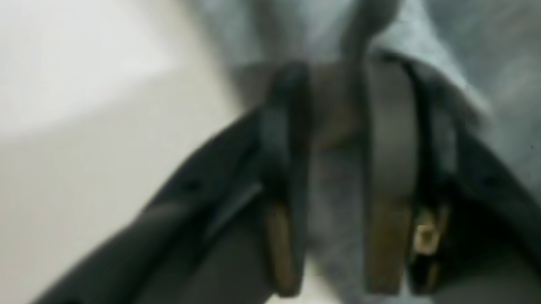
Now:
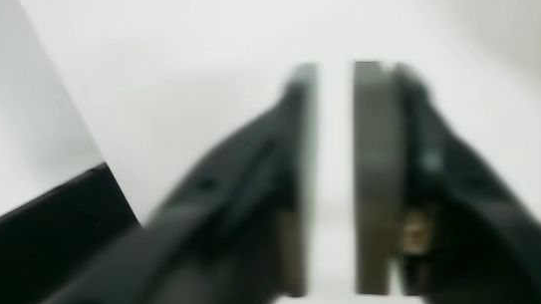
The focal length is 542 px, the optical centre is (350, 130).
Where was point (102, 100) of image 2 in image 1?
out of view
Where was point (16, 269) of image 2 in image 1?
out of view
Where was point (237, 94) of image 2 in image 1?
out of view
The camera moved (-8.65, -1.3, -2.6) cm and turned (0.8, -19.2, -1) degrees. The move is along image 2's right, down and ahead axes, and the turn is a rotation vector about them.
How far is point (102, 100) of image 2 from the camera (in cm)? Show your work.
Same point in image 1: out of view, so can't triangulate
Depth by eye ≈ 36.0 cm
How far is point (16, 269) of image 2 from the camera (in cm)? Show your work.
Same point in image 1: out of view, so can't triangulate
Depth by eye ≈ 95.4 cm
